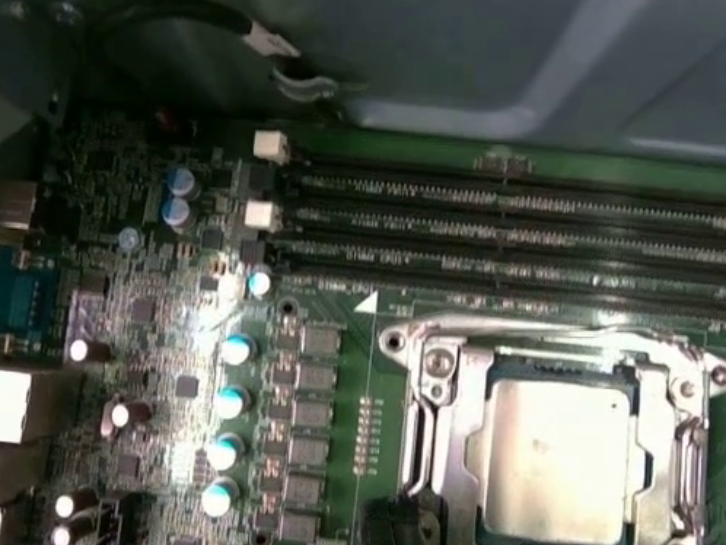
Can you tell how far the spot at pixel 140,143 is from the camera?
A) 19.3 in
B) 6.9 in
C) 32.1 in
D) 11.6 in
-> B
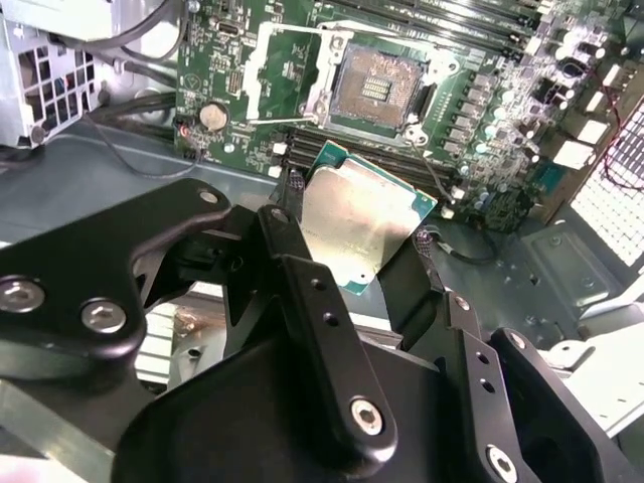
Can you tell how far the cpu cover at 324,71 is from the camera?
A) 10.9 in
B) 6.3 in
-> A
